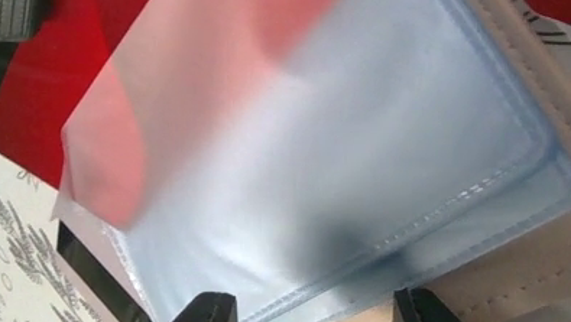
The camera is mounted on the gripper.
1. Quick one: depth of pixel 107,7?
It's roughly 98 mm from the lens.
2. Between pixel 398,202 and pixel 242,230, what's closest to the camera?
The nearer one is pixel 398,202.
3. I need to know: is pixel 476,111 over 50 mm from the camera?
yes
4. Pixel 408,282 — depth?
The depth is 97 mm.
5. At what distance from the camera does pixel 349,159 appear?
That's 95 mm.
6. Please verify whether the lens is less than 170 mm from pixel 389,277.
yes
